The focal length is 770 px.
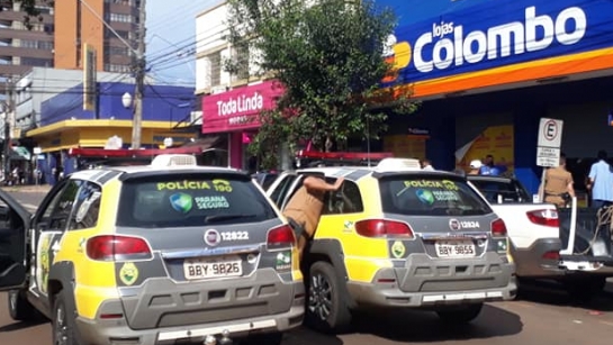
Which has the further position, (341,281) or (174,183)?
(341,281)

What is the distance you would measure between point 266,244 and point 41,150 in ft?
183

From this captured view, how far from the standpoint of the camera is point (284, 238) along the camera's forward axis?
19.6ft

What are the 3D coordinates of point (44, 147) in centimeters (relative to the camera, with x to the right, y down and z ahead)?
(-1980, -186, 5706)

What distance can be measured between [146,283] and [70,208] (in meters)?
1.54

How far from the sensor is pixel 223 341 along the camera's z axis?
5.58 m

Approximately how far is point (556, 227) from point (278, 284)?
4659 millimetres

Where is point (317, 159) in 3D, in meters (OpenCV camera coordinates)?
(0.20, -0.24, 13.84)

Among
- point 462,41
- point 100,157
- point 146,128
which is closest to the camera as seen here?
point 100,157

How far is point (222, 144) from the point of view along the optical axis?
2785 centimetres

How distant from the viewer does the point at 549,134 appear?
487 inches

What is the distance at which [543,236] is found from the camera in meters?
9.24

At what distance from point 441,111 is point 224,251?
49.7 ft

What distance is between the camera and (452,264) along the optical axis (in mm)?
7238

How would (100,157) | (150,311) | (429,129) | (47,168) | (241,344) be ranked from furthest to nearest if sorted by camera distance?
(47,168), (429,129), (100,157), (241,344), (150,311)

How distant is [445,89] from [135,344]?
13.0m

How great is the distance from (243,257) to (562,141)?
13.1 meters

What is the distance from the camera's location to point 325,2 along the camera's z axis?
55.1ft

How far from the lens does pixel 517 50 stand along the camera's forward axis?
50.8ft

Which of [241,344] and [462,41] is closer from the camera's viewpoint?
[241,344]

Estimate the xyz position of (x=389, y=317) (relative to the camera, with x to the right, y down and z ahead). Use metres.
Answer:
(0.92, 1.62, 8.69)

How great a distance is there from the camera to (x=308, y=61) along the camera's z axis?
16.3 meters

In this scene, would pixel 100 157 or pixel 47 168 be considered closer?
pixel 100 157
